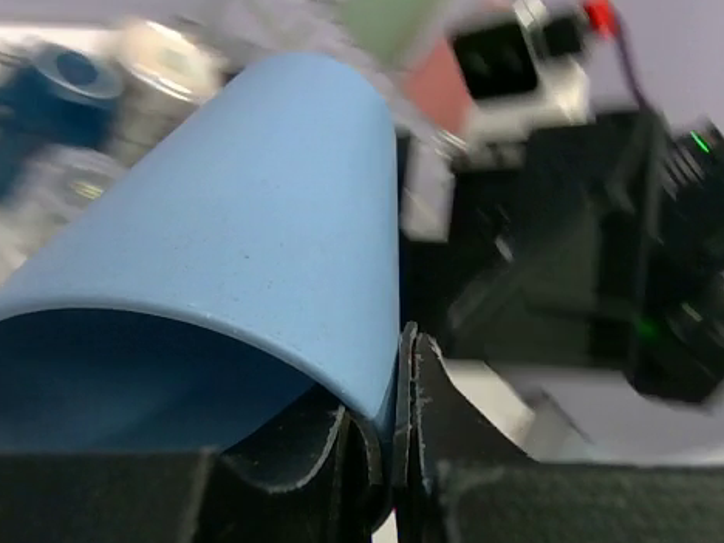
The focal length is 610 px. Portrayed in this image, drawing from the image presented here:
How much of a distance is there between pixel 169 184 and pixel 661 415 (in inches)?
30.95

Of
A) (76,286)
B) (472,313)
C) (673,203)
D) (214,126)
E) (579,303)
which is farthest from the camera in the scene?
(673,203)

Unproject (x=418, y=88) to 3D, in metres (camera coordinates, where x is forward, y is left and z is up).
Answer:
(0.545, -0.052, 0.165)

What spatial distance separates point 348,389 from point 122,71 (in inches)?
17.57

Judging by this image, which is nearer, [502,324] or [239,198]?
[239,198]

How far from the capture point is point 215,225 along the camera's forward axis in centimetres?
11.5

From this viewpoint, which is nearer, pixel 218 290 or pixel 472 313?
pixel 218 290

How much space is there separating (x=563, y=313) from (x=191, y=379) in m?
0.122

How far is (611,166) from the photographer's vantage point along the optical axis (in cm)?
21.0

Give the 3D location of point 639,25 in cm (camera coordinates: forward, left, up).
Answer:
(64.0, -30.7, 27.3)

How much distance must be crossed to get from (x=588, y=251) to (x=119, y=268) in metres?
0.162

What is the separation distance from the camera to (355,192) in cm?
14.8

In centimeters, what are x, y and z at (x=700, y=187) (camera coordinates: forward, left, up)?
(27.3, -16.1, 4.0)

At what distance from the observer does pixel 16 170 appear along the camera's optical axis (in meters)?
0.444

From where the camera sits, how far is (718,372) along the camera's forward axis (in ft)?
1.012

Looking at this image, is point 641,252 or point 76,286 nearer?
point 76,286

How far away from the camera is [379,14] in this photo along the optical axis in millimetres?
531

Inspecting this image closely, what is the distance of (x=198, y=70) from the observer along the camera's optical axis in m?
0.510

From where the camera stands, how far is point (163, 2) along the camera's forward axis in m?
0.794

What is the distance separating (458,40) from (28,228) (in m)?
0.308

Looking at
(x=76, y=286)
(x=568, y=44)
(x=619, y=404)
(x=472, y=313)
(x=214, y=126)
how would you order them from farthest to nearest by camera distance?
(x=619, y=404) > (x=568, y=44) > (x=472, y=313) > (x=214, y=126) > (x=76, y=286)

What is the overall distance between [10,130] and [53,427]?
14.47 inches

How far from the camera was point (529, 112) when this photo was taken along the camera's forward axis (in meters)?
0.275
